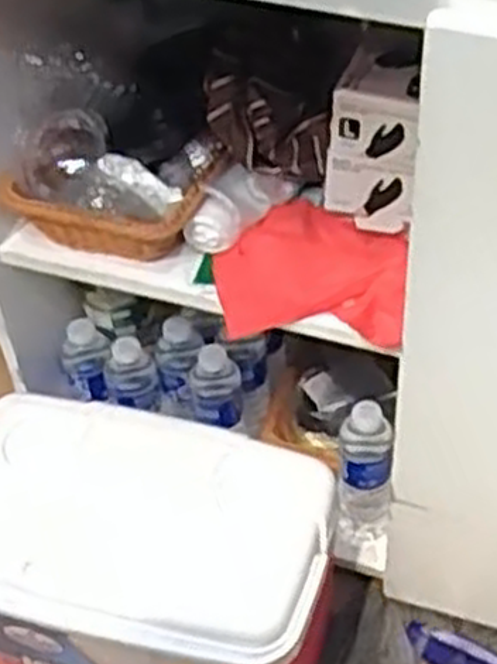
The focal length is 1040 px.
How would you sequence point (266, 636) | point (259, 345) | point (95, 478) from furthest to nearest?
point (259, 345), point (95, 478), point (266, 636)

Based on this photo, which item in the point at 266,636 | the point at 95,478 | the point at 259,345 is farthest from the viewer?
the point at 259,345

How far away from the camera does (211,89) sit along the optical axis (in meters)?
1.002

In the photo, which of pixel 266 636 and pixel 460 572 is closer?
pixel 266 636

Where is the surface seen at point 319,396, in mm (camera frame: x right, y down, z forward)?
(88, 78, 1273)

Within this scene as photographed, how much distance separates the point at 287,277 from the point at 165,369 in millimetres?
281

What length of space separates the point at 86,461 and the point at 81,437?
31 mm

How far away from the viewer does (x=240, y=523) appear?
1.020m

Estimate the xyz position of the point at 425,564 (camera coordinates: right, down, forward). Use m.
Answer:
(0.196, 0.255, 1.146)

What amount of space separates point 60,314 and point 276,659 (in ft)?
1.573

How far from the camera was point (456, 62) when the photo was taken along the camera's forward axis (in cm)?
69.2

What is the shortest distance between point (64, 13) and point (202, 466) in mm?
502

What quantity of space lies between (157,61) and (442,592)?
66.2 centimetres

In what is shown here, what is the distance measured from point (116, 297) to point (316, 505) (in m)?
0.367

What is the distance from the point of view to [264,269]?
1.007 metres

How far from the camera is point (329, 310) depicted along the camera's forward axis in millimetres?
968

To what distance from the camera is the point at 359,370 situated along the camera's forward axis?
1.255 metres

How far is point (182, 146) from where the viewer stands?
102.5 cm

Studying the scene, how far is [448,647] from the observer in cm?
121.2

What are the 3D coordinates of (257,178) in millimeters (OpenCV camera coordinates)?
(10, -153, 1036)

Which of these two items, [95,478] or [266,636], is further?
[95,478]

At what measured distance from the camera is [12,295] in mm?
1187
